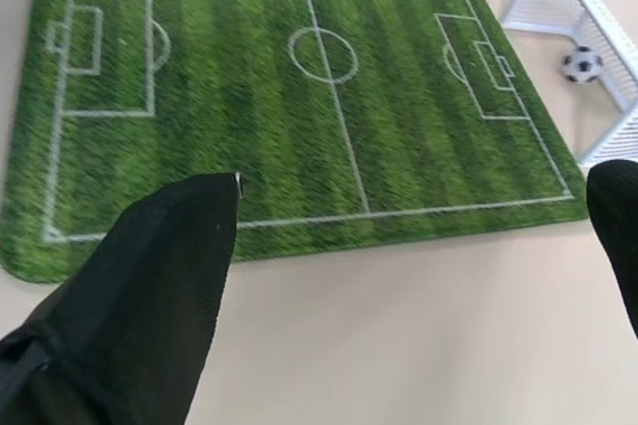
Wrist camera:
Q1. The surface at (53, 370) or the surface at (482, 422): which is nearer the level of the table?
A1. surface at (482, 422)

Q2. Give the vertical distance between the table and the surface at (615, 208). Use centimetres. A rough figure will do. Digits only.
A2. 11

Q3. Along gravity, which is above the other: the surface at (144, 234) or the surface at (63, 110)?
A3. surface at (144, 234)

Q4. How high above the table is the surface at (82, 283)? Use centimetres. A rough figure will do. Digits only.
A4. 10

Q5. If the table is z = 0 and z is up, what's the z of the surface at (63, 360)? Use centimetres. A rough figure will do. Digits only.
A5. 11

